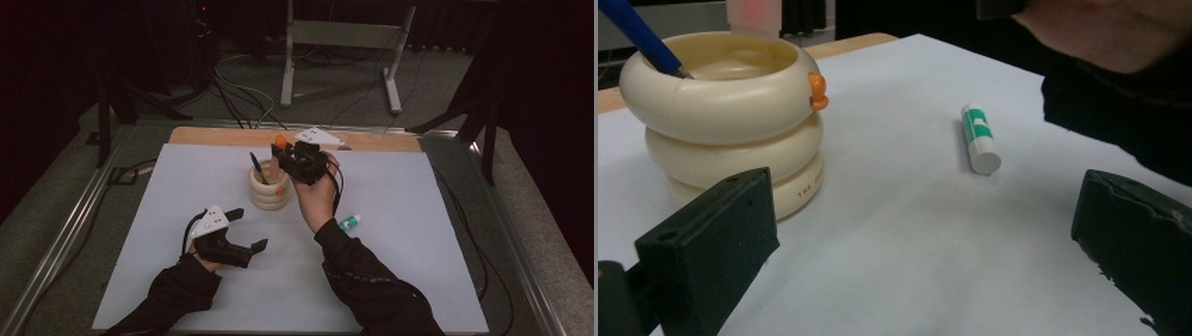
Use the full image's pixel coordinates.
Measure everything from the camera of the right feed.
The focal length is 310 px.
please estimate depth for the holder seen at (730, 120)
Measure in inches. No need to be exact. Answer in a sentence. The distance from the camera to the holder seen at (730, 120) is 6 in.
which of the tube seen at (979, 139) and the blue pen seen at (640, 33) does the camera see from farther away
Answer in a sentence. Of the tube seen at (979, 139) and the blue pen seen at (640, 33), the one with the larger depth is the tube.
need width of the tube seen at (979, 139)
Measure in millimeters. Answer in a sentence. The width across the tube seen at (979, 139) works out to 24 mm.
